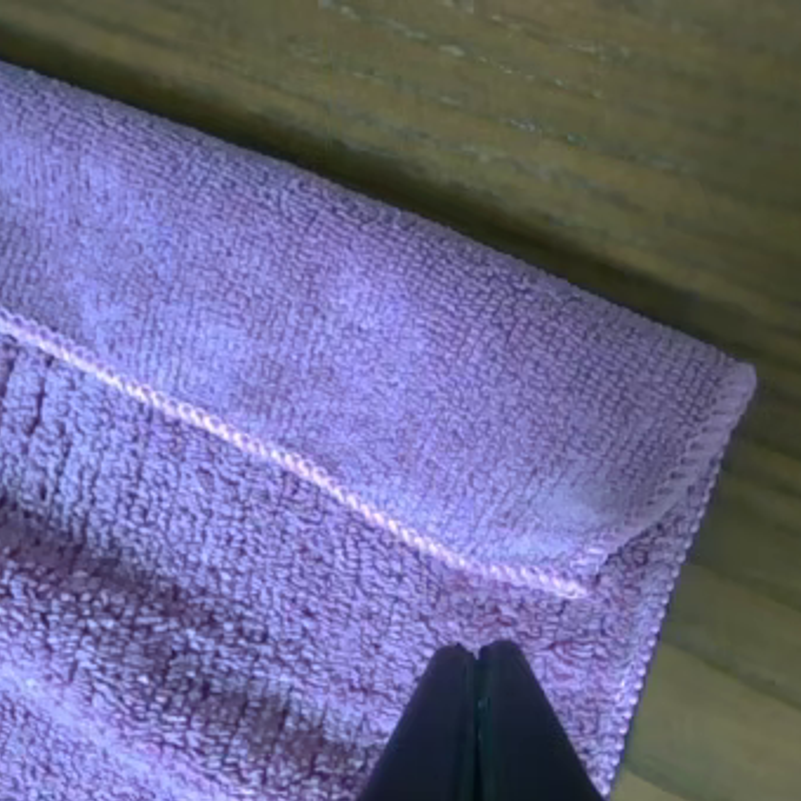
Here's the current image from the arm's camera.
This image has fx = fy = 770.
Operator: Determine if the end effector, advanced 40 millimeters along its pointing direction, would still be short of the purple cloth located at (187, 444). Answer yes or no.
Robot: yes
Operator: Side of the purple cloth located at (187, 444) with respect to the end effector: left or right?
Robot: left
